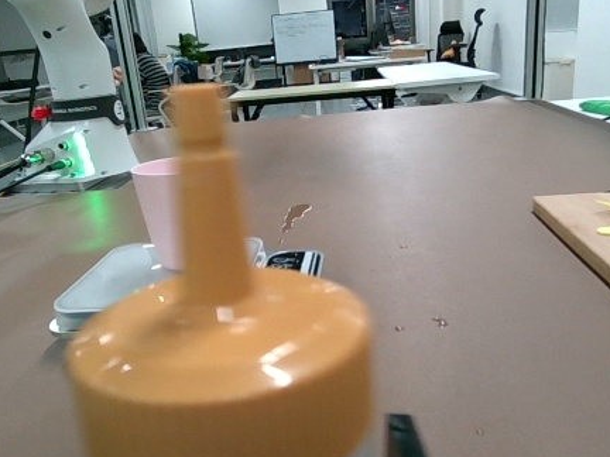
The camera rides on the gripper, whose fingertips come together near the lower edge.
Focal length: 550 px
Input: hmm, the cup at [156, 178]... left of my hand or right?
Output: Left.
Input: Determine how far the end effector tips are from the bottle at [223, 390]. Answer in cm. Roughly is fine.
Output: About 9 cm.
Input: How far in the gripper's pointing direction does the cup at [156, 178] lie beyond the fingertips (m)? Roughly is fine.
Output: About 0.25 m.
